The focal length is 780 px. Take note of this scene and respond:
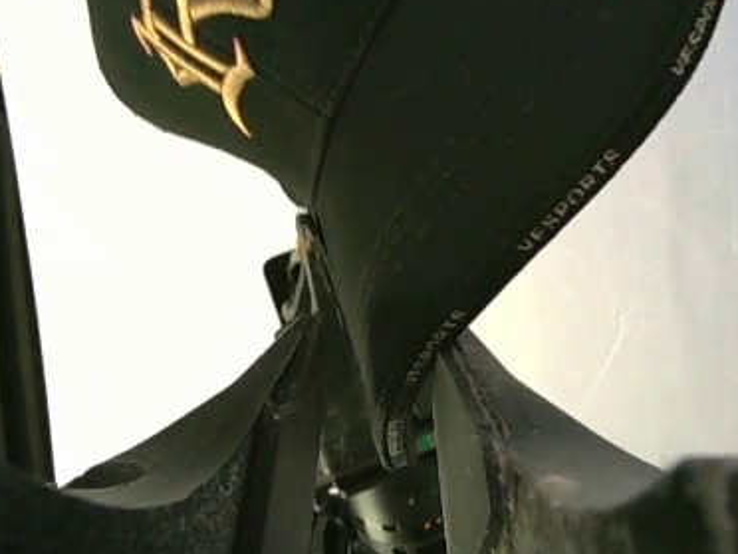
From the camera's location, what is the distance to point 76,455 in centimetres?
86.0

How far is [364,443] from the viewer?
252 mm

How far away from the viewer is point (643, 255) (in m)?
0.69

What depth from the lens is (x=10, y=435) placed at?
287.2 centimetres

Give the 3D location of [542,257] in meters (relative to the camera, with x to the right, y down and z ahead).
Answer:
(0.159, -0.019, 0.708)

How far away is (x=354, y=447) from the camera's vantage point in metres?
0.25

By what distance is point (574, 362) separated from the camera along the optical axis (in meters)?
0.71

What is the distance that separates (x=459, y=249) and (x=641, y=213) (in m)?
0.61

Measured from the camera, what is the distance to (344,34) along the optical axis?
0.398 feet

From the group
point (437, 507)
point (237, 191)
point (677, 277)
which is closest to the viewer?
point (437, 507)

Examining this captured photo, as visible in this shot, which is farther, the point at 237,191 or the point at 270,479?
the point at 237,191

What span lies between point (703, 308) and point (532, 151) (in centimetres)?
63.5

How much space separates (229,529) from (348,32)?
3.21 inches

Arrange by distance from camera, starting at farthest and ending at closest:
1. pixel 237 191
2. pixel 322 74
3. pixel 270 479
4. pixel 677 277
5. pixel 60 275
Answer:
pixel 60 275
pixel 237 191
pixel 677 277
pixel 322 74
pixel 270 479

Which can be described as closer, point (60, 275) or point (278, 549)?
point (278, 549)

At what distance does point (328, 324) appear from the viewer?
0.24 metres

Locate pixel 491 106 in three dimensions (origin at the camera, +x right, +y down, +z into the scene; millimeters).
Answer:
(17, -24, 109)

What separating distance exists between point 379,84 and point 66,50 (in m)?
0.78

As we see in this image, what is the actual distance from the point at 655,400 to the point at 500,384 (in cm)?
64.2

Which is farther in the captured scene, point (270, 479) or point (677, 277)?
point (677, 277)

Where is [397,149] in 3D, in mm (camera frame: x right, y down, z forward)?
(4, -20, 120)

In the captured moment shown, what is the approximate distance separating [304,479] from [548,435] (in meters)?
0.04

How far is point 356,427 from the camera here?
0.819 ft
